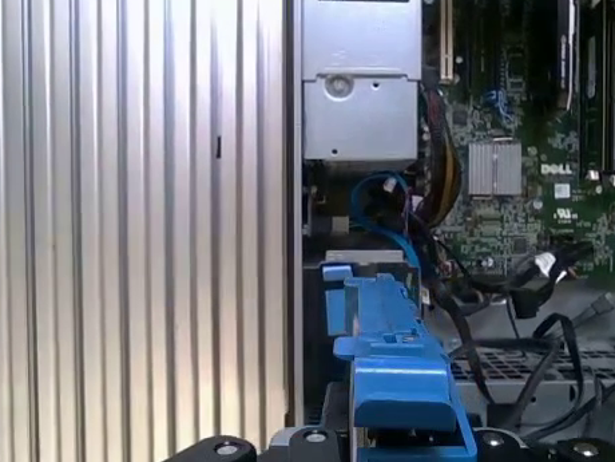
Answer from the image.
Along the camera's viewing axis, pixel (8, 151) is 46.9 centimetres out.
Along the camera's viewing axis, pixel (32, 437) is 47.4 centimetres out.
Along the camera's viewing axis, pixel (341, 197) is 37.2 centimetres out.
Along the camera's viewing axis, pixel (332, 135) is 28.9 centimetres out.
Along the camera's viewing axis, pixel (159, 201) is 46.4 centimetres out.
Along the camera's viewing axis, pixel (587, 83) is 40.8 centimetres out.
